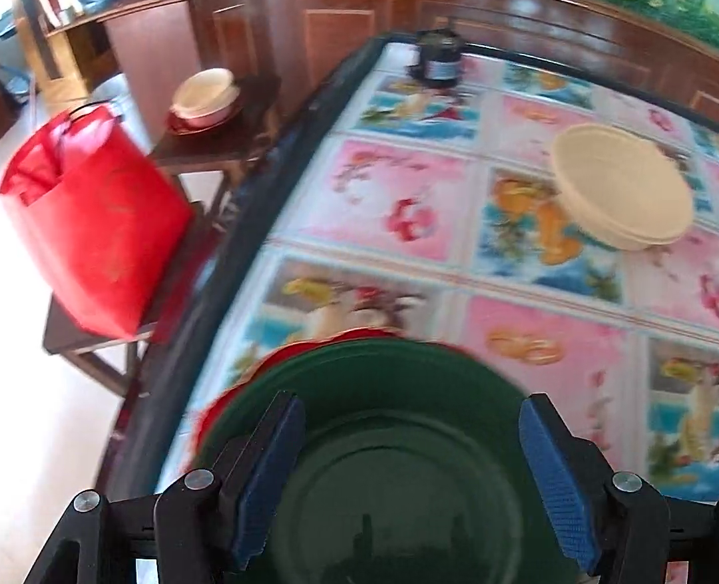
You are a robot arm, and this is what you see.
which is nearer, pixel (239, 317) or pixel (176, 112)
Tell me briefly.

Checking pixel (239, 317) against pixel (176, 112), the one with less depth is pixel (239, 317).

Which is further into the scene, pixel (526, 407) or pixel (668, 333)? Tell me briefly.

Measured from the camera, the farther of pixel (526, 407) and pixel (668, 333) is pixel (668, 333).

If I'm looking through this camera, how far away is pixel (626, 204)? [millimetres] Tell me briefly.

Seen from the camera, pixel (626, 204) lies at a depth of 320 millimetres.

